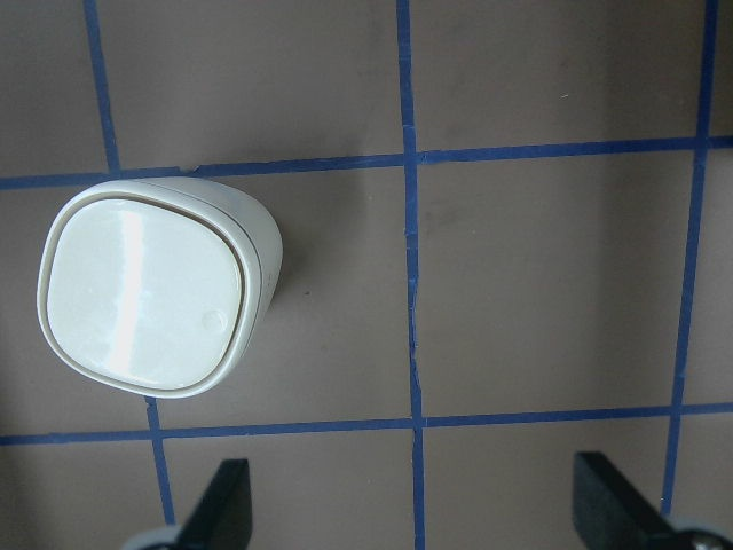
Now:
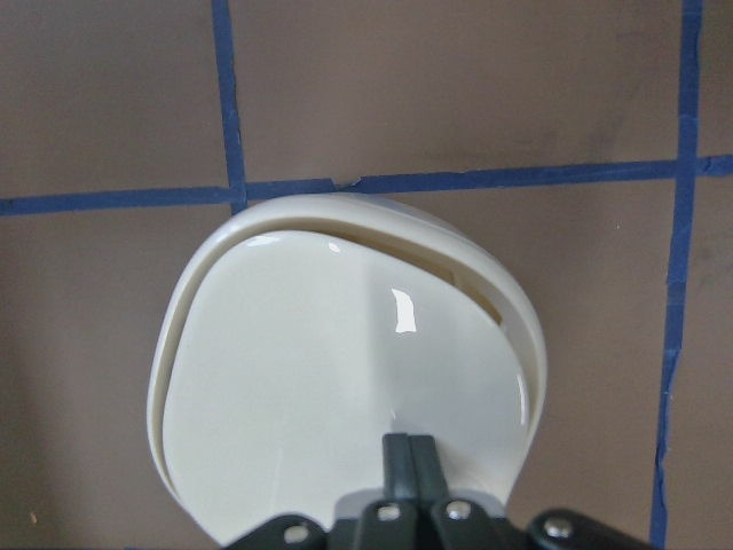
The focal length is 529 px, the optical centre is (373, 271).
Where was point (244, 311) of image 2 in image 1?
[85, 242]
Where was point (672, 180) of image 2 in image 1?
[402, 167]
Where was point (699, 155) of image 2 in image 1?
[417, 150]
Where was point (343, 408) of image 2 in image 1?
[142, 293]
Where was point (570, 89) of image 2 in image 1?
[332, 108]
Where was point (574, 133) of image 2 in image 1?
[336, 136]
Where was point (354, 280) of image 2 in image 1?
[141, 223]
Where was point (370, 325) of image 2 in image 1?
[151, 248]
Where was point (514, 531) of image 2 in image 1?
on the gripper
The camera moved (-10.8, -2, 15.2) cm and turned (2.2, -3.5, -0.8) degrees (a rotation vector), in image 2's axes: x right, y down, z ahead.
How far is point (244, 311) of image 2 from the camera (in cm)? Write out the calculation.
In image 1: (85, 242)
Lens distortion: small
Without the rotation = (85, 242) rotated by (-2.2, 3.5, 0.8) degrees = (126, 259)
Parallax in x = 126 - 244 = -118 px
Pixels from centre = 126 - 373 = -247 px
Depth = (focal length * move right - pixels from centre * move ahead) / parallax = (529 * (-10.8) - (-247) * 15.2) / (-118) = (-5713.2 - (-3754.4)) / (-118) = -1958.8 / (-118) = 16.6 cm
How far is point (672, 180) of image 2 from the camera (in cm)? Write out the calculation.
In image 1: (402, 167)
Lens distortion: small
Without the rotation = (402, 167) rotated by (-2.2, 3.5, 0.8) degrees = (436, 188)
Parallax in x = 436 - 672 = -236 px
Pixels from centre = 436 - 373 = 63 px
Depth = (focal length * move right - pixels from centre * move ahead) / parallax = (529 * (-10.8) - 63 * 15.2) / (-236) = (-5713.2 - 957.6) / (-236) = -6670.8 / (-236) = 28.3 cm
